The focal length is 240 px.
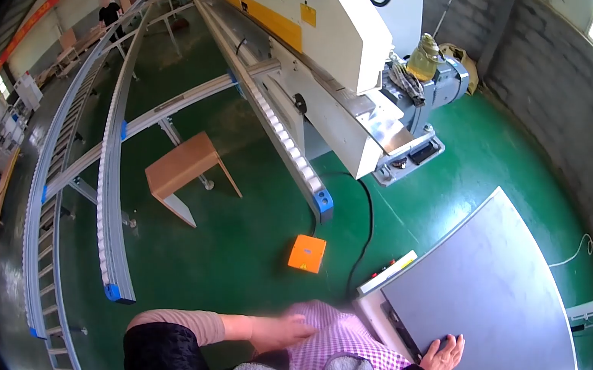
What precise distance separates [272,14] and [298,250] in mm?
1325

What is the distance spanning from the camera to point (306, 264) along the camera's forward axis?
1302mm

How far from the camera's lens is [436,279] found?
1.699 feet

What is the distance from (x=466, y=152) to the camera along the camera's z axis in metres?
1.76

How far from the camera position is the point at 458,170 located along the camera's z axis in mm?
1680

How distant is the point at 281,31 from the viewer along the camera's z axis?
97.6cm

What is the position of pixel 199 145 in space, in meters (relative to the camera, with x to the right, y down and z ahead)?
(-0.528, -0.213, 1.185)

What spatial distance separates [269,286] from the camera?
1362 mm

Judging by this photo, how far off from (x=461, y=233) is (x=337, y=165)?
4.117 ft

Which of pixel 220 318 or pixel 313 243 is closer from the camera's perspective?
pixel 220 318

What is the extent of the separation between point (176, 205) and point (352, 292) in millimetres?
1252

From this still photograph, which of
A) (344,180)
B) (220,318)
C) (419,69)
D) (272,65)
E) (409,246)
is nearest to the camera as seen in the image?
(220,318)

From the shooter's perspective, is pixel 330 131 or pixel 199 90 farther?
pixel 199 90

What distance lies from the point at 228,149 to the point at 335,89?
1.32 meters

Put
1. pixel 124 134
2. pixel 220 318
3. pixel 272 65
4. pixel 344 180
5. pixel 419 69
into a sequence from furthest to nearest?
pixel 344 180, pixel 272 65, pixel 124 134, pixel 419 69, pixel 220 318

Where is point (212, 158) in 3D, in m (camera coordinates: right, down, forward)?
(-0.446, -0.136, 1.188)

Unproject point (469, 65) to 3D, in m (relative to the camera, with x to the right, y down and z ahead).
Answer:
(2.072, -1.451, 1.991)

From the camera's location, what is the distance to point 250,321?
43.1 cm

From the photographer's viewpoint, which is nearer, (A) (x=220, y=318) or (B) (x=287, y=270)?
(A) (x=220, y=318)

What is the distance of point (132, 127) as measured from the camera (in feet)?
3.31

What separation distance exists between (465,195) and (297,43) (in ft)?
5.52

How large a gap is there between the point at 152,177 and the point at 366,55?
1.21 metres

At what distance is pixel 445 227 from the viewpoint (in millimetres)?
1445
